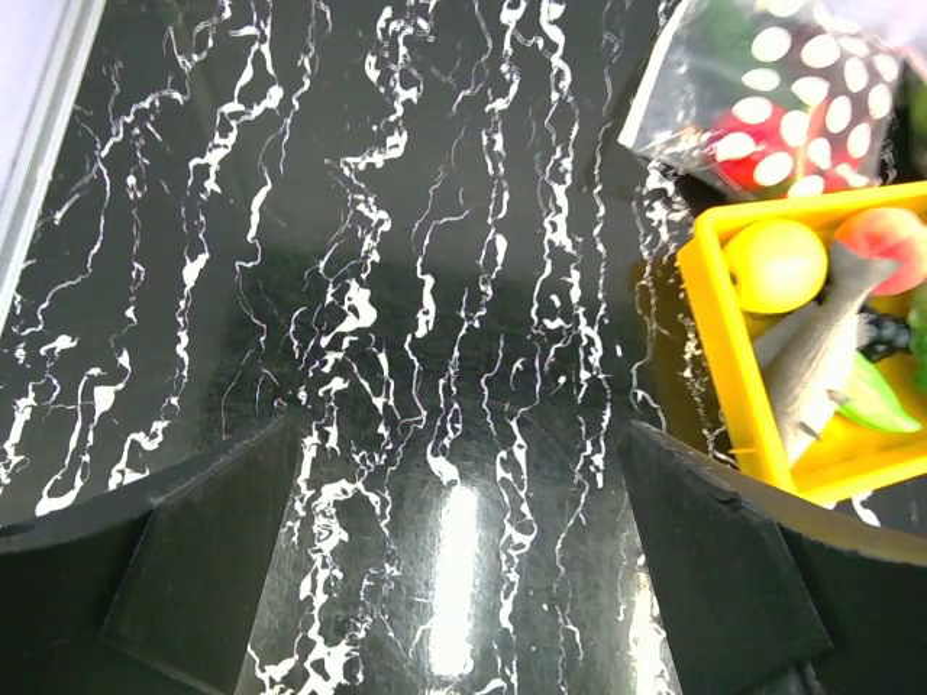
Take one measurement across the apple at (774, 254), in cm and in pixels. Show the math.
Physical size ≈ 7.8 cm
Endpoints: (763, 220), (793, 309)
Size in the image = √((793 − 763)² + (309 − 220)²) = 94 px
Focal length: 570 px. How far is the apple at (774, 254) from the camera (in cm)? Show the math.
Depth = focal length × physical size ÷ size in the image = 570 × 7.8 ÷ 94 = 47.3 cm
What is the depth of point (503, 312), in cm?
46.9
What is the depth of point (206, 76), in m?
0.46
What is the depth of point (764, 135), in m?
0.48
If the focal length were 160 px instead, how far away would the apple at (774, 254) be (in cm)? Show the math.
Depth = focal length × physical size ÷ size in the image = 160 × 7.8 ÷ 94 = 13.3 cm
